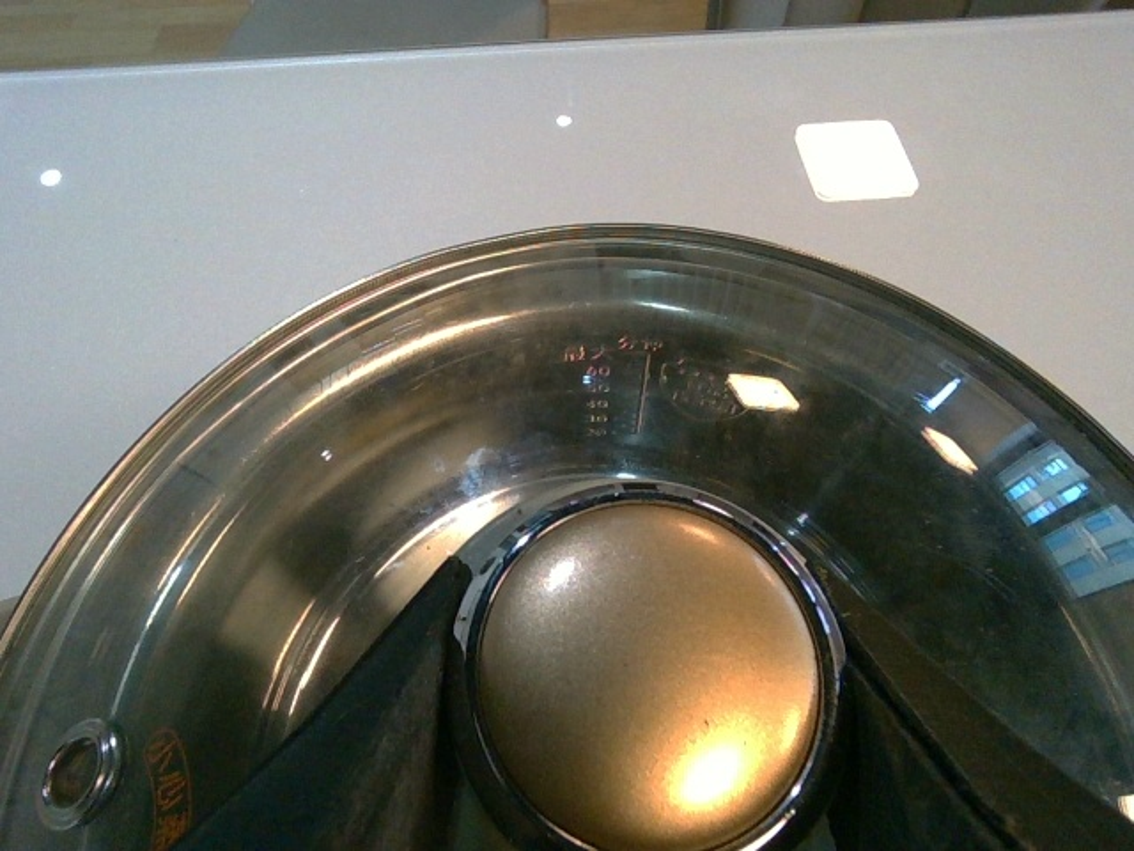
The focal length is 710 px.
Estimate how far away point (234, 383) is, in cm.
16.5
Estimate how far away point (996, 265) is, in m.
0.374
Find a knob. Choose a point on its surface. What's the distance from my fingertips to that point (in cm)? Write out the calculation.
Where the fingertips would meet: pixel (627, 584), depth ~ 10.2 cm
Knob: pixel (647, 681), depth ~ 7.8 cm
Ahead = object depth - fingertip depth = 7.8 - 10.2 = -2.4 cm
Right of the fingertips ~ 0.0 cm
Down from the fingertips ~ 0.6 cm
Straight-line distance = sqrt(ahead**2 + right**2 + down**2) = sqrt((-2.4)**2 + 0.0**2 + 0.6**2) = 2.5 cm
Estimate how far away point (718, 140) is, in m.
0.427
